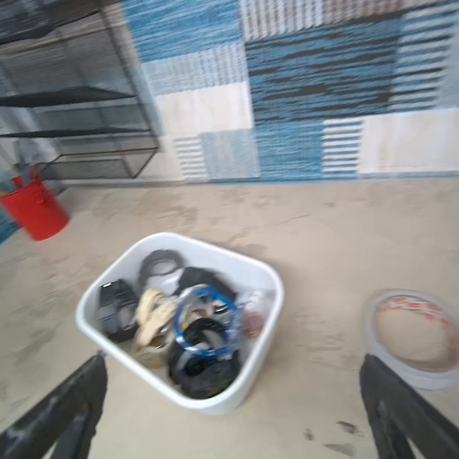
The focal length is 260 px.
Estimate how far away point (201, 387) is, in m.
0.250
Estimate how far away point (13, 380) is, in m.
0.351
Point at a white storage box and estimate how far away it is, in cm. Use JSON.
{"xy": [247, 274], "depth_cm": 34.9}
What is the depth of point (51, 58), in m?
0.575
